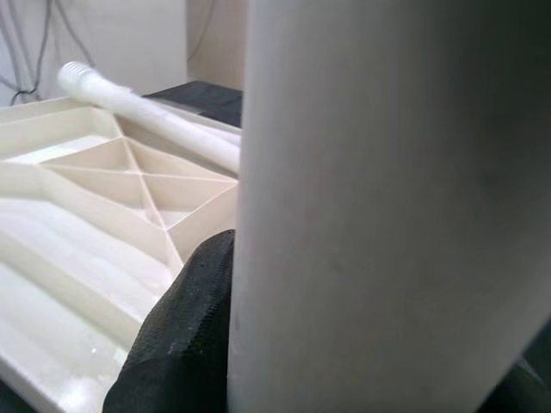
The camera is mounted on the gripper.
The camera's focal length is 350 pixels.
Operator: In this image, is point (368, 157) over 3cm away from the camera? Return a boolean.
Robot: true
